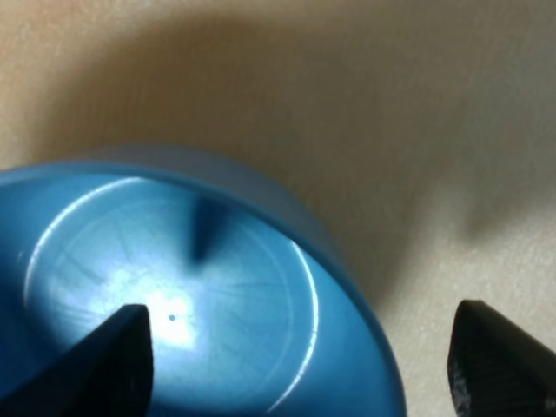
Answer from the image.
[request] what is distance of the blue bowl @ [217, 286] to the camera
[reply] 0.138 m
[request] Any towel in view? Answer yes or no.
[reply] no
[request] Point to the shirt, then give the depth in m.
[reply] No shirt in view, so I can't say.
